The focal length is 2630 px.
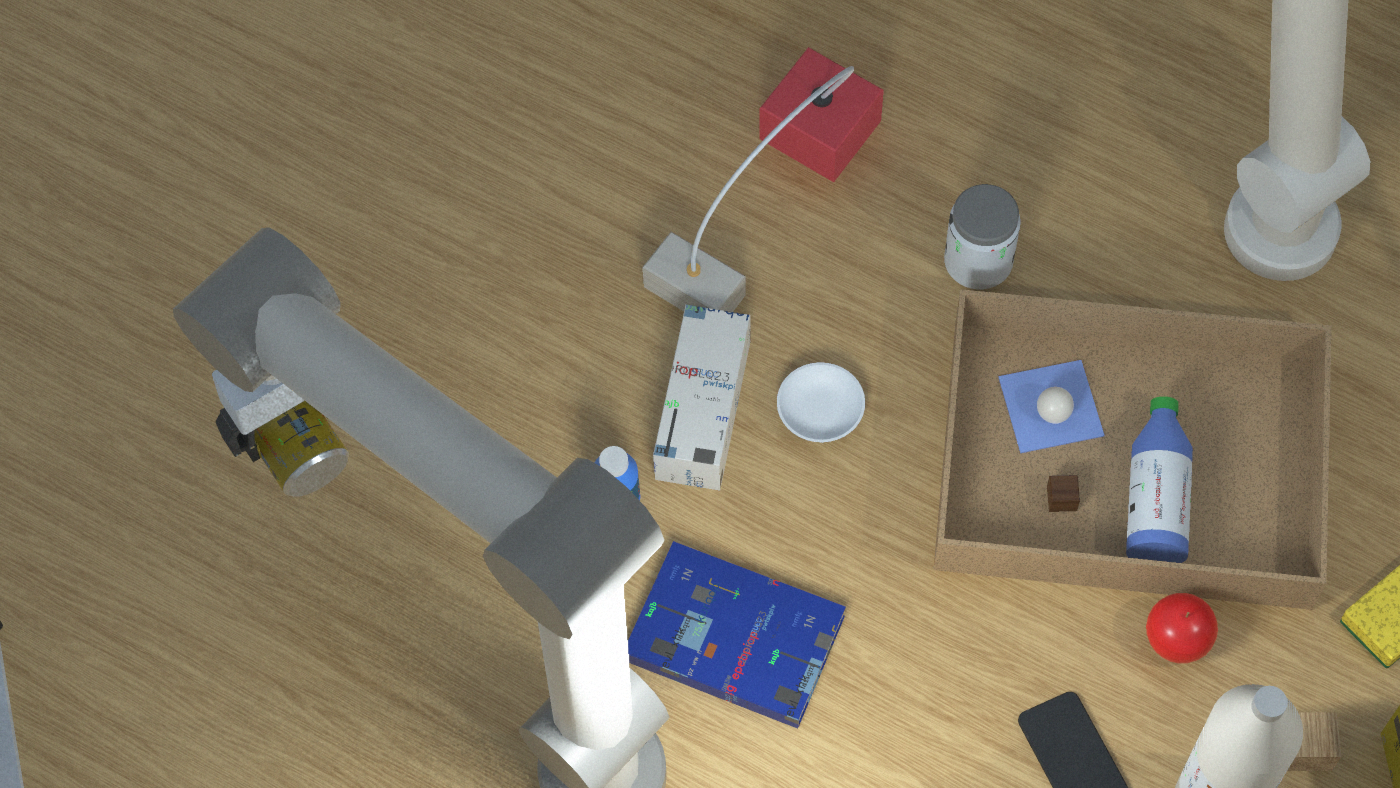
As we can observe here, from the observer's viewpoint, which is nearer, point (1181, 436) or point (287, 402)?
point (287, 402)

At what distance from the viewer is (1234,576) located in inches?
106.77

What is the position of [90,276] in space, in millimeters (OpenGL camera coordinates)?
(-689, 133, -2969)

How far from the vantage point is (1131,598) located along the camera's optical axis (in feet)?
9.111

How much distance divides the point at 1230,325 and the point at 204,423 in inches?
44.28

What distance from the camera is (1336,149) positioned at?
277.9 centimetres

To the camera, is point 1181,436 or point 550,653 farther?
point 1181,436

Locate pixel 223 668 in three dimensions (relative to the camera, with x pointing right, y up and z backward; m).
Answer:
(-0.501, -0.289, -2.763)

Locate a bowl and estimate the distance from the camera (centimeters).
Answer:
(820, 402), 287.9 centimeters

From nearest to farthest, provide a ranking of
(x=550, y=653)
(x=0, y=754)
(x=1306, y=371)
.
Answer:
(x=550, y=653)
(x=0, y=754)
(x=1306, y=371)

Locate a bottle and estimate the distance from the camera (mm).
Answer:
(1245, 741), 2434 mm

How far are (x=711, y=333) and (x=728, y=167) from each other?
257mm

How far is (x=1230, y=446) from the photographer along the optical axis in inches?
112.11

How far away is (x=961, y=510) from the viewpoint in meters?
2.821

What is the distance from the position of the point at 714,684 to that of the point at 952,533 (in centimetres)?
31.1

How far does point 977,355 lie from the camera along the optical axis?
2.901 meters

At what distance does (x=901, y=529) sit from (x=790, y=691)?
0.229 m

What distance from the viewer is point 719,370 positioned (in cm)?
282.8

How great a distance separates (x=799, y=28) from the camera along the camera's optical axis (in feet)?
10.153
